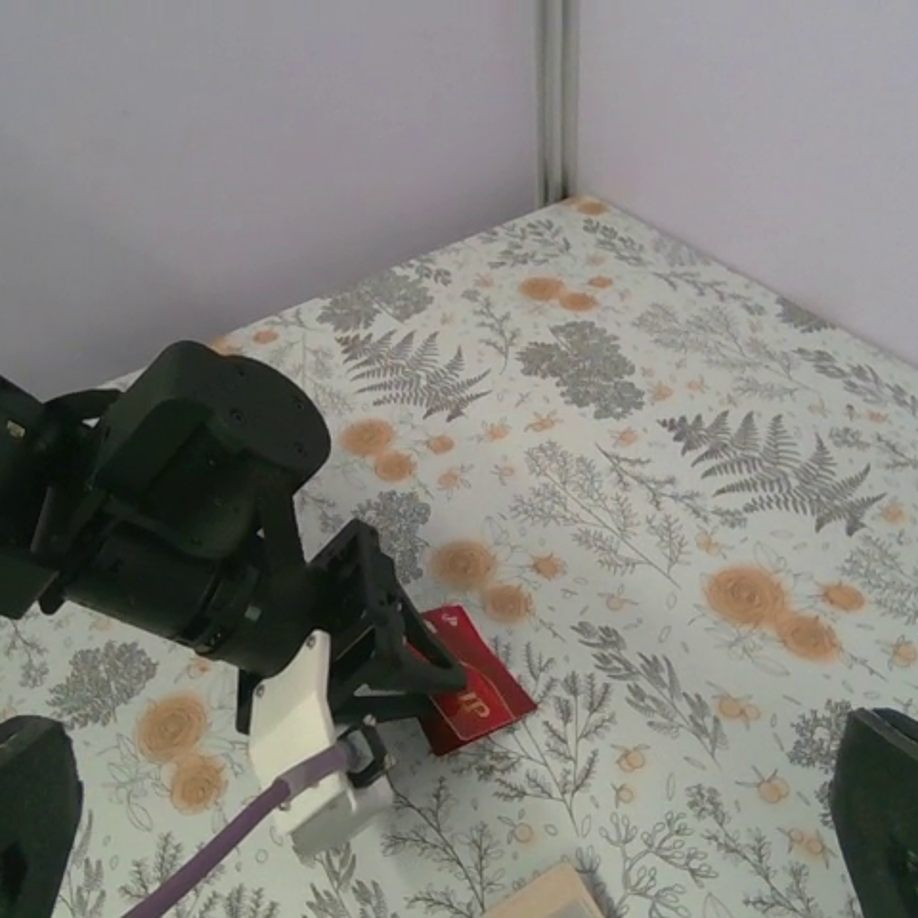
How much lateral travel brings the tool tip in line with the red credit card @ x=494, y=702 (cm)?
right: 1.7
Distance the end effector must still advance to draw level with the red credit card @ x=494, y=702 (cm)? Number only.
28.1
